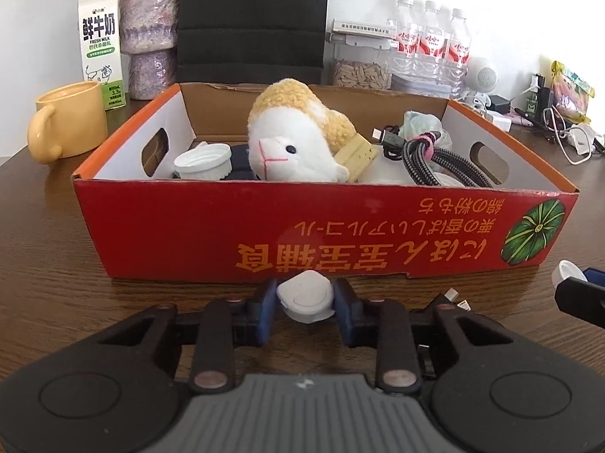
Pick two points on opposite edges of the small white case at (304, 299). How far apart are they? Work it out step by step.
Actual size ≈ 2.3 cm
Edge pixels: (283, 309), (333, 287)
Size in pixels = √((333 - 283)² + (309 - 287)²) = 55 px
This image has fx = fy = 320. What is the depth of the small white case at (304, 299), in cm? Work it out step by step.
Distance = focal length × actual size / size in pixels = 320 × 2.3 / 55 = 13.4 cm
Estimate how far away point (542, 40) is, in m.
0.576
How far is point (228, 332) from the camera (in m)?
0.078
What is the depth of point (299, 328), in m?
0.162
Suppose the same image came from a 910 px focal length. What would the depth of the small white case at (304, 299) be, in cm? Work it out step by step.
Distance = focal length × actual size / size in pixels = 910 × 2.3 / 55 = 38.1 cm
